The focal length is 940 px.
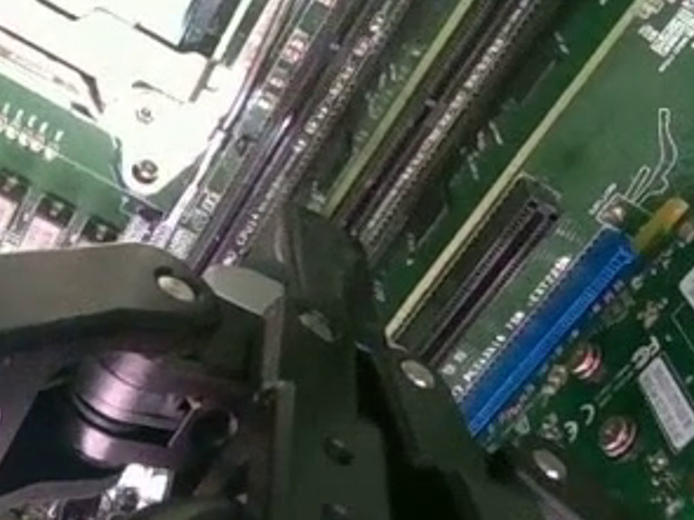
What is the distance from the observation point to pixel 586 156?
183mm

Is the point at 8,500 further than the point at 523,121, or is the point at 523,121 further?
the point at 523,121

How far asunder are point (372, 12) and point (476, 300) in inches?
2.43

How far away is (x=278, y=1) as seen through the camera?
0.167 meters

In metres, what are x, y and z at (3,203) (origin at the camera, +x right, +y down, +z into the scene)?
(-0.070, -0.012, 0.185)

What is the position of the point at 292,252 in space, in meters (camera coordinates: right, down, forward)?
(-0.009, -0.001, 0.149)

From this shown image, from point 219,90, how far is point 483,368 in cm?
8.2

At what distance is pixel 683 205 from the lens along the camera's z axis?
17.6 centimetres

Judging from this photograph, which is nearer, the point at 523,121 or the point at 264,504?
the point at 264,504

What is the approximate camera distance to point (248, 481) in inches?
3.65

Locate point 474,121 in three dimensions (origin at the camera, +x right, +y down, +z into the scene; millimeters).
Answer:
(23, -26, 178)

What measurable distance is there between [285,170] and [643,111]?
2.63 inches

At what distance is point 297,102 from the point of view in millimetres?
176

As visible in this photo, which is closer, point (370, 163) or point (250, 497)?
point (250, 497)

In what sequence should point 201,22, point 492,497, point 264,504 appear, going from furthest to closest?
1. point 201,22
2. point 492,497
3. point 264,504

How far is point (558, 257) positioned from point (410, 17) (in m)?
0.057

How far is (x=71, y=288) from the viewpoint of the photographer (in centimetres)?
10.4

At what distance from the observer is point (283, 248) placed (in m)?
0.151

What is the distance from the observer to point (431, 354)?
20.0 cm

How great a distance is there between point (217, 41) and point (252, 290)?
53mm

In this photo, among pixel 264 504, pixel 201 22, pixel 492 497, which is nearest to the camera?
pixel 264 504

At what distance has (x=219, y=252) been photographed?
19.0 centimetres

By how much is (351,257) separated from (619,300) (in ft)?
0.174
